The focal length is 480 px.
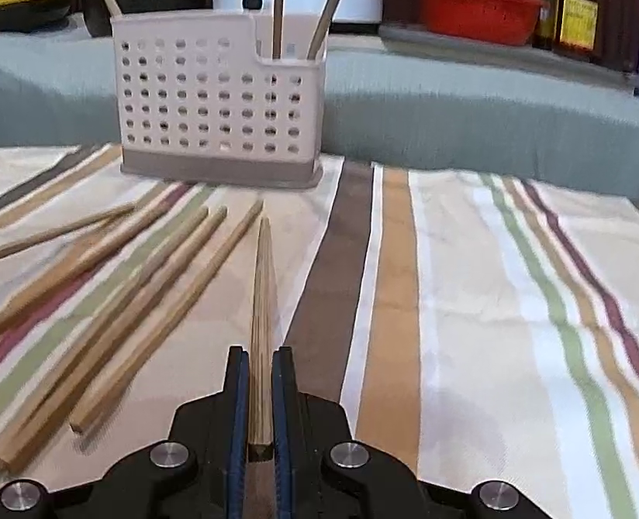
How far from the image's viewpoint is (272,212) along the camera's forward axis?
35.1 cm

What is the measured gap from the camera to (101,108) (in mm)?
540

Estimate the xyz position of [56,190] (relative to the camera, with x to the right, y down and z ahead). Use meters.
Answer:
(-0.230, -0.060, 0.372)

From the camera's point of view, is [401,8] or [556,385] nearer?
[556,385]

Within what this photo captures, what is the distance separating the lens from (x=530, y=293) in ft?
0.881

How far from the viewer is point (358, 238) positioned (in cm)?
32.1

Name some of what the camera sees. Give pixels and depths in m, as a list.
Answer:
- white perforated utensil caddy (219, 101): 0.368 m

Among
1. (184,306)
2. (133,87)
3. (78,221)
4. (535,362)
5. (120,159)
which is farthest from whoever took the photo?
(120,159)

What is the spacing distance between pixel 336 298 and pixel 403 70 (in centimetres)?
37.0

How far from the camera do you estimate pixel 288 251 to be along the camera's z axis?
0.980ft

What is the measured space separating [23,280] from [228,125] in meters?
0.209

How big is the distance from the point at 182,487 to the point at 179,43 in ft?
1.184

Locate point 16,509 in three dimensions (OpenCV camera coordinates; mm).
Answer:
(-46, 41, 57)

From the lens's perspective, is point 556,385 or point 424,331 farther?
point 424,331

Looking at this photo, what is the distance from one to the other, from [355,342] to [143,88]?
29.3 centimetres

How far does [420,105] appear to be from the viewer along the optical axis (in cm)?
50.4

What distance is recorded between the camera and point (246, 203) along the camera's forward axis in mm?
366

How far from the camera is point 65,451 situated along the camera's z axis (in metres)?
0.147
